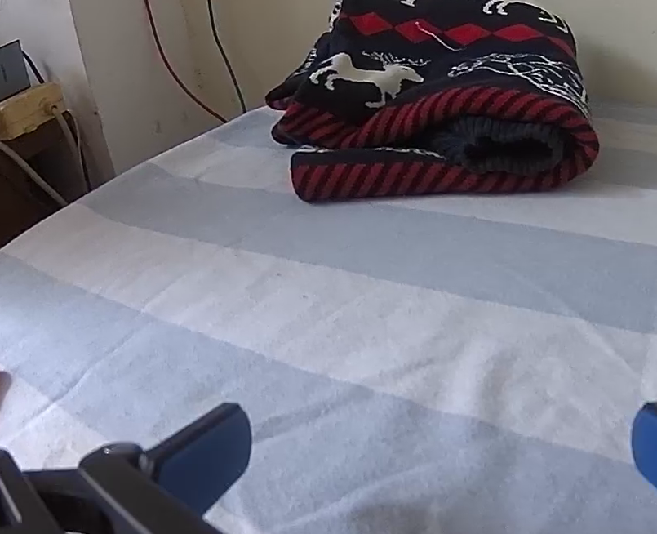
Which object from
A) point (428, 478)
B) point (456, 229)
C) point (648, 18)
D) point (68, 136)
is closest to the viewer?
point (428, 478)

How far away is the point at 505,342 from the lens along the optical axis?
0.712 ft

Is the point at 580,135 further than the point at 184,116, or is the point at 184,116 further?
the point at 184,116

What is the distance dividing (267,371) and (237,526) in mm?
70

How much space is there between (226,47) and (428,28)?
0.380 metres

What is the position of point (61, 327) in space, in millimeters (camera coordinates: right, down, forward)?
(-138, 30, 289)

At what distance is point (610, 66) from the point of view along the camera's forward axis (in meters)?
0.457

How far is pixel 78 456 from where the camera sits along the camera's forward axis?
20.7 centimetres

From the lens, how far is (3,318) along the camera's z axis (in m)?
0.309

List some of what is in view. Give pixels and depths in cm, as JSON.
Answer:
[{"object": "striped bedsheet", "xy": [515, 295], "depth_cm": 24.1}, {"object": "folded sweater", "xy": [438, 98], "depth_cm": 32.0}]

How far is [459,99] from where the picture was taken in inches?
12.34

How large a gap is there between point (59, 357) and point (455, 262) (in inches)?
7.54

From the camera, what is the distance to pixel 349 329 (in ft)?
0.795

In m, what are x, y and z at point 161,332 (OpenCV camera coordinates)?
(-0.076, 0.029, 0.267)

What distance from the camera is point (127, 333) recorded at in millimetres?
272

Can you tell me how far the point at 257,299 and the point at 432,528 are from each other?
145mm

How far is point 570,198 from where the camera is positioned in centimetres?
30.2

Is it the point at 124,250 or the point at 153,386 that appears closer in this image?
the point at 153,386
